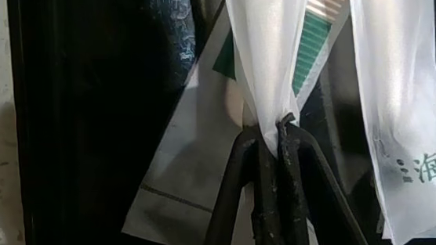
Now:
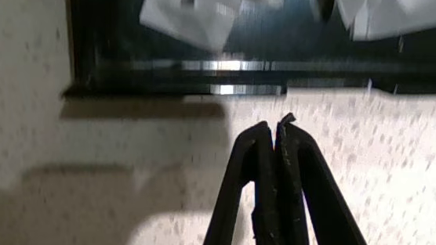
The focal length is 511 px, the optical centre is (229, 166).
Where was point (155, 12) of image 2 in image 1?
[141, 223]
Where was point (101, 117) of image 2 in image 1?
out of view
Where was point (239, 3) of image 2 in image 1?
hidden
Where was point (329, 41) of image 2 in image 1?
hidden
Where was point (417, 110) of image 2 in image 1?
out of view
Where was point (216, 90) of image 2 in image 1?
out of view
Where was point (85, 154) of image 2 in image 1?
out of view
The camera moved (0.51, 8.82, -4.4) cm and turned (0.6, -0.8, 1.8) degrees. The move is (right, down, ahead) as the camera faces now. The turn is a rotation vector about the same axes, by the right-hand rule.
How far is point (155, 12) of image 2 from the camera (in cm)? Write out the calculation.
Match in image 1: (141, 223)
Lens distortion: small
Corrected for the turn = (141, 223) rotated by (-0.6, 0.8, -1.8) degrees = (150, 231)
Shift in y = 231 - 12 = 219 px
Pixels from centre = 231 - 166 = 65 px
Depth = (focal length * move down - pixels from centre * move ahead) / shift = (511 * 8.82 - 65 * (-4.4)) / 219 = (4507.02 - (-286)) / 219 = 4793.02 / 219 = 21.9 cm
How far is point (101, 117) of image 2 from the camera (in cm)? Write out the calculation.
Match in image 1: out of view, so can't triangulate
Estimated depth ≈ 23.8 cm
